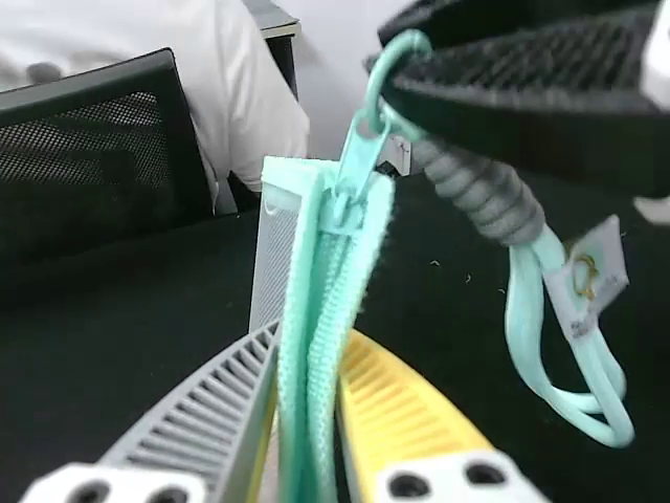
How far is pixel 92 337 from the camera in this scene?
382 millimetres

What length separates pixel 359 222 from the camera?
0.373 feet

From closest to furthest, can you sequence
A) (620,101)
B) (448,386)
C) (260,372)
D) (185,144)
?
1. (620,101)
2. (260,372)
3. (448,386)
4. (185,144)

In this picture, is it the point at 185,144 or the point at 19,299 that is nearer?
the point at 19,299

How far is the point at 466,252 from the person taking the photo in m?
0.428

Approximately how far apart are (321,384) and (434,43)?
8.7cm

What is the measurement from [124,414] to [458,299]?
26.1cm

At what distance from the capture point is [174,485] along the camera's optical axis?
0.232 feet

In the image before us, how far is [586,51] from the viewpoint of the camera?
8.3 centimetres

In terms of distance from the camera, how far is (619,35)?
0.081 m

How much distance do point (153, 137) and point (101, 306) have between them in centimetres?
24.6

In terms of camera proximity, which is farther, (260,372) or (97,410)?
(97,410)

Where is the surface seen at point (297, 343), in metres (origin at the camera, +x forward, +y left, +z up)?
(0.106, 0.006, -0.022)

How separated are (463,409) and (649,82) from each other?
27.4 centimetres

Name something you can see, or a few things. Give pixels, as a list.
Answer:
- pull ring [382, 79]
- small tag [576, 284]
- closed teal zipper band [319, 315]

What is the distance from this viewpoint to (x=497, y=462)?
74 millimetres

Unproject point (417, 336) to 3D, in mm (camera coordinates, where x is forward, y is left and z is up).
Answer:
(357, -70, -69)

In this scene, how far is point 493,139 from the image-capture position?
0.092 metres
